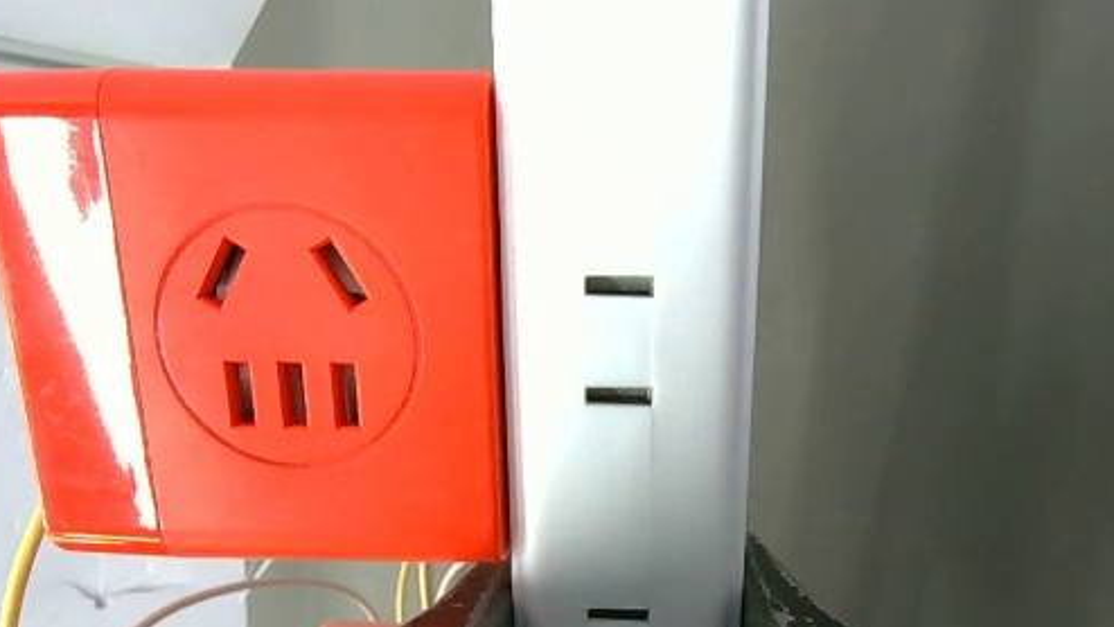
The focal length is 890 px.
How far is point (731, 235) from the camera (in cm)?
10.1
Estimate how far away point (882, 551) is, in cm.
19.8
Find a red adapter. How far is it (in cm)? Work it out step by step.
Location: (244, 258)
Edge pixels: (7, 314), (499, 314)
Apparent size = 499 − 7 = 492 px
True size ≈ 6.0 cm
Distance = focal length × true size ÷ apparent size = 890 × 6.0 ÷ 492 = 10.9 cm
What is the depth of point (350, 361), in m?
0.106
